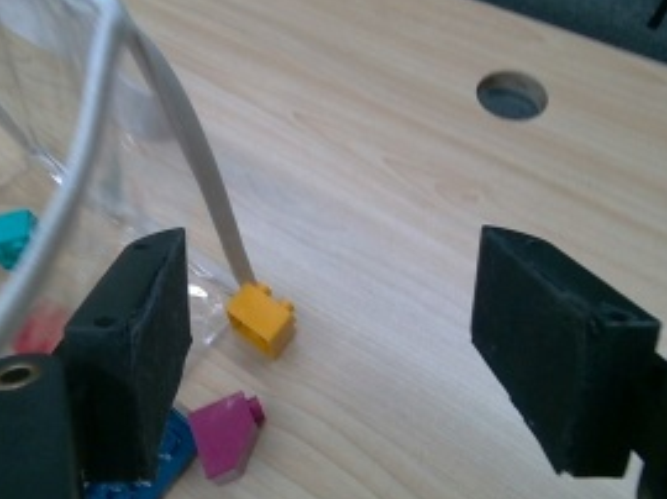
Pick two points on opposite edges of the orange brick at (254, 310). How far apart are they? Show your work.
True span: about 3.8 cm
Endpoints: (233, 294), (290, 337)
Span in pixels = sqrt((290 - 233)^2 + (337 - 294)^2) = 71 px
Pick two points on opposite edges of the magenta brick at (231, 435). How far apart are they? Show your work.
True span: about 3.7 cm
Endpoints: (219, 400), (244, 472)
Span in pixels = sqrt((244 - 219)^2 + (472 - 400)^2) = 76 px
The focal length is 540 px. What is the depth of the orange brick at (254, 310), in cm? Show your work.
Depth = focal length * true span / span in pixels = 540 * 3.8 / 71 = 28.9 cm
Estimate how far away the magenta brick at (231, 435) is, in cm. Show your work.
Depth = focal length * true span / span in pixels = 540 * 3.7 / 76 = 26.3 cm
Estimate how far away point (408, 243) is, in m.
0.33
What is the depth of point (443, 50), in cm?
41.4
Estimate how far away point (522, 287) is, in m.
0.08
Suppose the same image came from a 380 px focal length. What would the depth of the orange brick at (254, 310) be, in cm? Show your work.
Depth = focal length * true span / span in pixels = 380 * 3.8 / 71 = 20.3 cm
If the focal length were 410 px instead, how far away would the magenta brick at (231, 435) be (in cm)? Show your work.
Depth = focal length * true span / span in pixels = 410 * 3.7 / 76 = 20.0 cm
